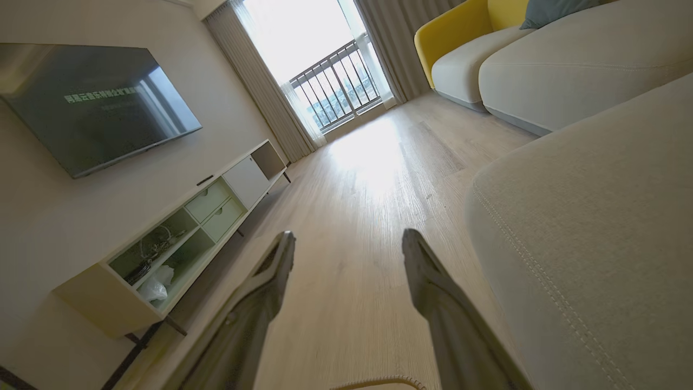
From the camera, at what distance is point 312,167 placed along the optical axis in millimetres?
3004

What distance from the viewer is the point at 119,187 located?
1.588 metres

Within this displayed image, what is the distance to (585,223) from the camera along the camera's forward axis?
27.3 cm

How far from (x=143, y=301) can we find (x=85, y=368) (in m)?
0.457

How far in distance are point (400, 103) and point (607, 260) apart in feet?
11.681

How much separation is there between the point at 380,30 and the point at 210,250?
10.100 feet

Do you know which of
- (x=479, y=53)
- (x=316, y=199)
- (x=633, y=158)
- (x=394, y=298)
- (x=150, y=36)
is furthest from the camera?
(x=150, y=36)

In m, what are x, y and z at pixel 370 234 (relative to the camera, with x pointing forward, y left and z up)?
(1.196, -0.108, -0.170)

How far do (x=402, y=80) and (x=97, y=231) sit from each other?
332.1 centimetres

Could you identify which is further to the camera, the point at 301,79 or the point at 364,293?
the point at 301,79

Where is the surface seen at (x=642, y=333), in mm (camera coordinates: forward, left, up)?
(184, -215, -99)

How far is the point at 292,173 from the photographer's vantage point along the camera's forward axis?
3281mm

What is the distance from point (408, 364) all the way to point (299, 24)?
12.457 feet

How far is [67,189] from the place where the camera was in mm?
1337

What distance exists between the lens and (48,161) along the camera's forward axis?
1303 millimetres

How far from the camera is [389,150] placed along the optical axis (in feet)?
6.805

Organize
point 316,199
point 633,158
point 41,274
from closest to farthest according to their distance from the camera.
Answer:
point 633,158
point 41,274
point 316,199

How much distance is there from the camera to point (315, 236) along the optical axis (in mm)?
1469

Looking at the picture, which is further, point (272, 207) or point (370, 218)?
point (272, 207)

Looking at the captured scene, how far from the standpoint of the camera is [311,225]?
5.342 ft

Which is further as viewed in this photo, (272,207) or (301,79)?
(301,79)

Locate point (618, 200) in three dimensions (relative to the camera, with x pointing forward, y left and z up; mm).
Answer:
(268, -279, -3)

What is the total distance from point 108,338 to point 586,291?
71.80 inches
